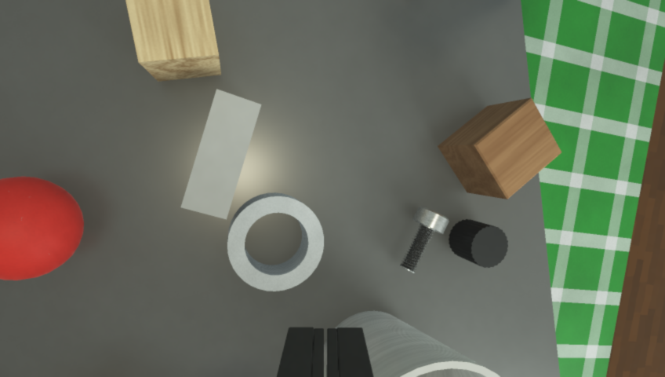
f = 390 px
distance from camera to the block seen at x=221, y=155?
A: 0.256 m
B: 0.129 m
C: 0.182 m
C: 0.182 m
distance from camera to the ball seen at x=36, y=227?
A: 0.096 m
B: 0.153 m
B: 0.153 m
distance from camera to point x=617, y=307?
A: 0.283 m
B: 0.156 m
A: 0.283 m
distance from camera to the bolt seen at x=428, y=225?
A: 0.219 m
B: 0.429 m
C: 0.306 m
A: 0.219 m
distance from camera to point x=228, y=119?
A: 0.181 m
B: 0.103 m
A: 0.181 m
